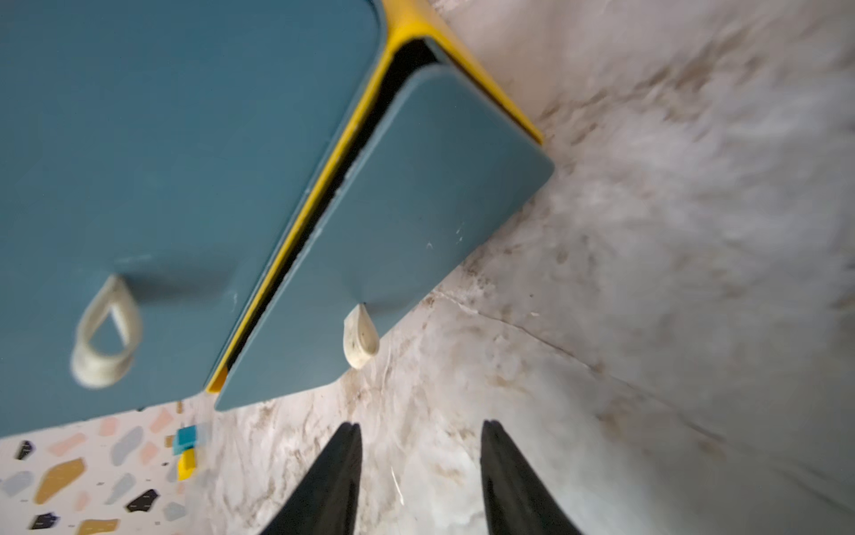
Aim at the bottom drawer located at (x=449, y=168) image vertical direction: up
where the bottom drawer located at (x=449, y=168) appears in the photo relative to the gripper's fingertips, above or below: above
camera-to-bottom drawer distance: 85mm
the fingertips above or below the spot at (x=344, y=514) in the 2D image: above
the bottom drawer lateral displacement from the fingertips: 7mm to the right
